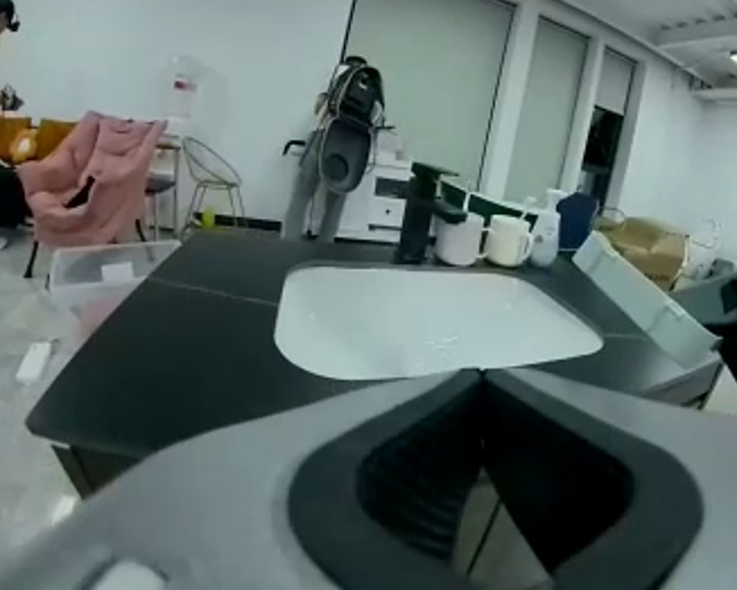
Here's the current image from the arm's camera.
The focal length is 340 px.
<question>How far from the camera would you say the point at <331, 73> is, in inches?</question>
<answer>100.5 in.</answer>
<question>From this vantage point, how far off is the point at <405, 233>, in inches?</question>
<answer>25.0 in.</answer>
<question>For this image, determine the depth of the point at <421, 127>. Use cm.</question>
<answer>291.3 cm.</answer>
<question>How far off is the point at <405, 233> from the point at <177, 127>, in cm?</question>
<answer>258.9 cm.</answer>
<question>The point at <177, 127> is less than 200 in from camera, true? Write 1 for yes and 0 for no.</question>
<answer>1</answer>
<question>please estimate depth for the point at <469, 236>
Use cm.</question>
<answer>59.9 cm.</answer>
